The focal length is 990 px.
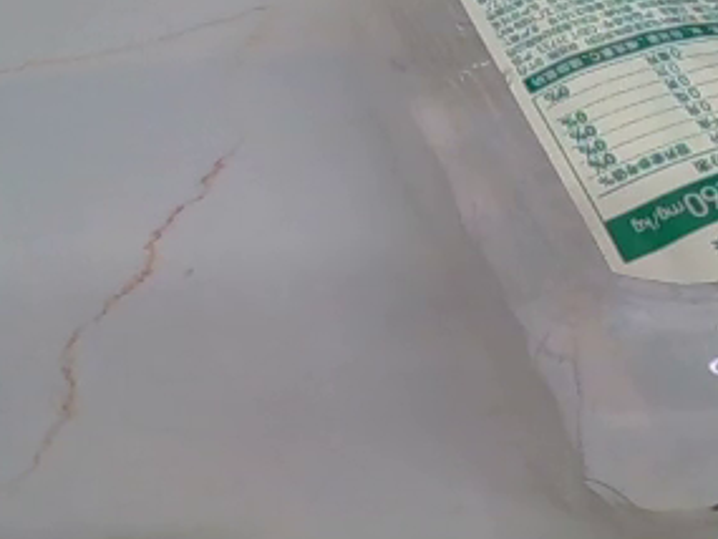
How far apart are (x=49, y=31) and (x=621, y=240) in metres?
0.23

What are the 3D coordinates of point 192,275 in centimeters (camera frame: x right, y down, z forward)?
(-3.7, 0.2, 22.3)

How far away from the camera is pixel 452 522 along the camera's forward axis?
0.555 ft

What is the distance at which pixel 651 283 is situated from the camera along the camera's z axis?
0.12 meters

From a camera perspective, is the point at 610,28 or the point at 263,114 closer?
the point at 610,28

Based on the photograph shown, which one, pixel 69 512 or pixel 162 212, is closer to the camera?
pixel 69 512

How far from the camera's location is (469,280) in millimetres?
209

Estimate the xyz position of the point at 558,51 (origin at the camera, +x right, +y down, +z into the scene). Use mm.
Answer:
(30, -32, 151)

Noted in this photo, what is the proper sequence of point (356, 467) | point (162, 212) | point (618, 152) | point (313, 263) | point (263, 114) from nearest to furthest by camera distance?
point (618, 152) → point (356, 467) → point (313, 263) → point (162, 212) → point (263, 114)

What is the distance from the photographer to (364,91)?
0.26 m

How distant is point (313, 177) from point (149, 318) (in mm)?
53

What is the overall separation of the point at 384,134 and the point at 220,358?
7.6 centimetres

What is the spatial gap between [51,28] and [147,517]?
0.603 ft

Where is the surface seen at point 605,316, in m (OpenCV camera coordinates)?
(0.032, 0.006, 0.129)

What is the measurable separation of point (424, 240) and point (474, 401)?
0.151 ft

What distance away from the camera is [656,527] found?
16.2 centimetres

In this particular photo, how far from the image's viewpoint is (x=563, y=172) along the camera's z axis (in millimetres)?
137

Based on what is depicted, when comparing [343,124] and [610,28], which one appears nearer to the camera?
[610,28]

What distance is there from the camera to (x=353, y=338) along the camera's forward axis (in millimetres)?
203

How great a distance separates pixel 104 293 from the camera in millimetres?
224

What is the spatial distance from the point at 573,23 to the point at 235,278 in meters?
0.10

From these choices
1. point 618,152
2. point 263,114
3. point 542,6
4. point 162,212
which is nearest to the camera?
point 618,152

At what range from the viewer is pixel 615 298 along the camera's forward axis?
0.415 feet
